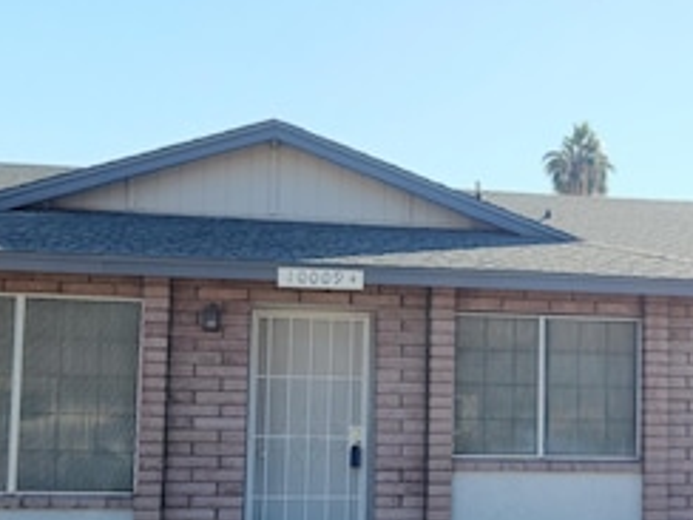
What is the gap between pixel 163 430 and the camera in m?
8.79

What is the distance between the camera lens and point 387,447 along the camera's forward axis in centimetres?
890

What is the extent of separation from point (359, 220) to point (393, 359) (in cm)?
176

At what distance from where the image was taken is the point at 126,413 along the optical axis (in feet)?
29.1

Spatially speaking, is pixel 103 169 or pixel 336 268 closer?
pixel 336 268

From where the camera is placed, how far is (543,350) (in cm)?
915

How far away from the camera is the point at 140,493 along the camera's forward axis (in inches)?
341

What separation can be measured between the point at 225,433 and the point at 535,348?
9.32ft

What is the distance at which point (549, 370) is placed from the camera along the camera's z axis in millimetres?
9123

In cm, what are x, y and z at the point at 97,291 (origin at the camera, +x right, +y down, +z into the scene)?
(-205, 29, 898)

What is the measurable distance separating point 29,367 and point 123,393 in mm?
768

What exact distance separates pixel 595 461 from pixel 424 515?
1625 mm

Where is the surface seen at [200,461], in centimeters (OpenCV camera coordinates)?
(-122, 173, 881)

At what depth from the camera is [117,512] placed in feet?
28.5

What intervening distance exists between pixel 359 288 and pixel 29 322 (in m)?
2.75

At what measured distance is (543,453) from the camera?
8997 mm

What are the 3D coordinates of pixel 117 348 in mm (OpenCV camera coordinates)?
(-1900, 766, 8965)

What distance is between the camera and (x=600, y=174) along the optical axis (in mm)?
43410

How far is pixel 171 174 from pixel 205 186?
330mm
